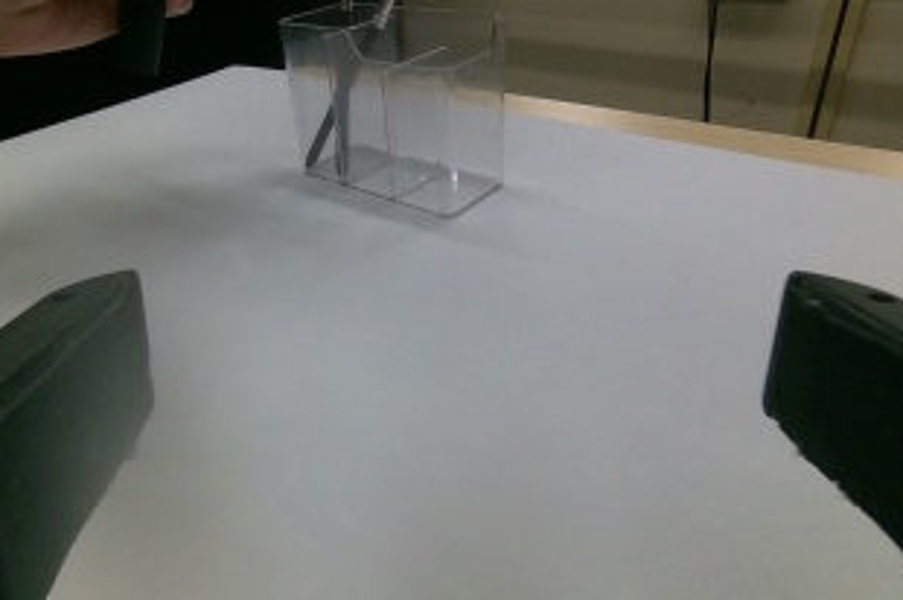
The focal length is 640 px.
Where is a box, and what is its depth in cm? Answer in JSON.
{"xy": [397, 106], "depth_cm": 34.0}
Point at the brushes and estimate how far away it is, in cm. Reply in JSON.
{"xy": [356, 62], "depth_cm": 34.5}
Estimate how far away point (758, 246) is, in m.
0.308
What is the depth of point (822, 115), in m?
1.317
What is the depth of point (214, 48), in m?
0.955
